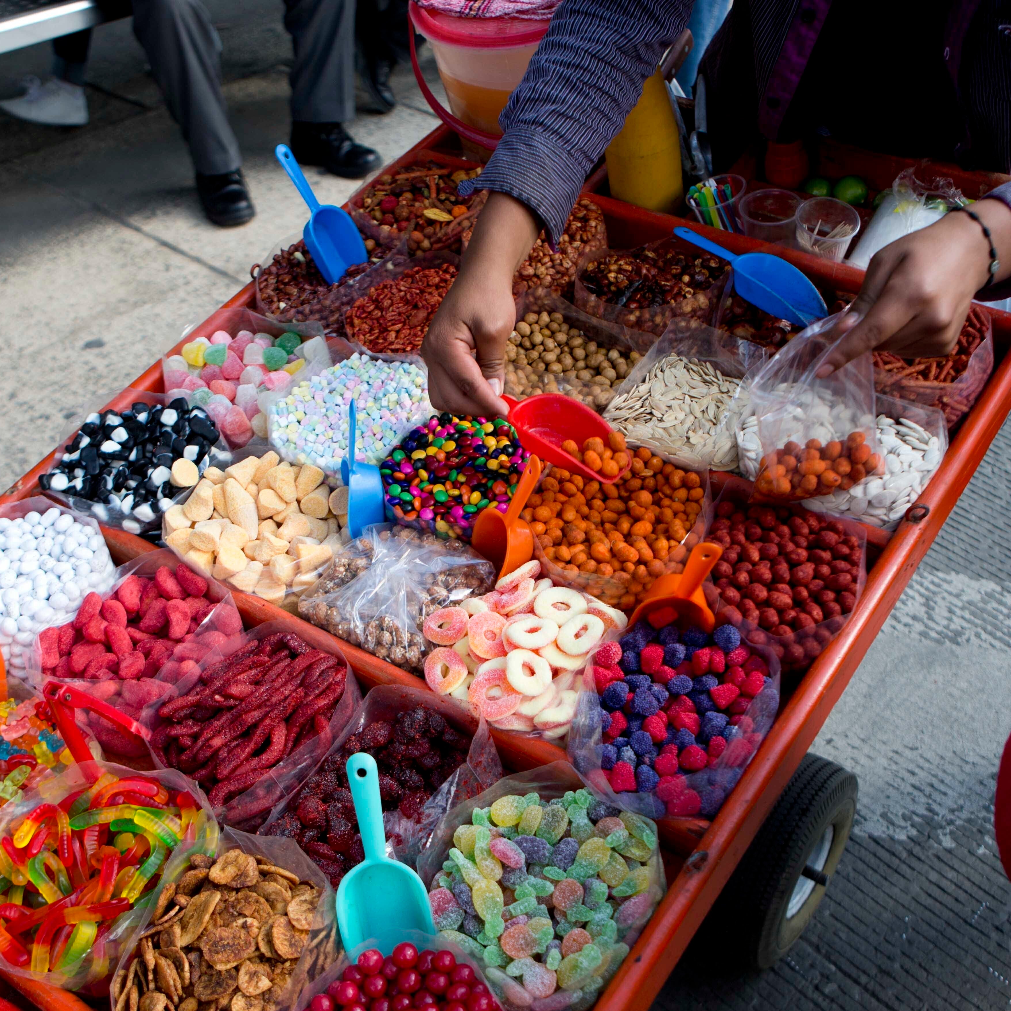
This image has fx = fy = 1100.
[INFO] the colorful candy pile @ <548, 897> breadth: 15.6 cm
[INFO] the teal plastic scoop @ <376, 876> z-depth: 81.2 cm
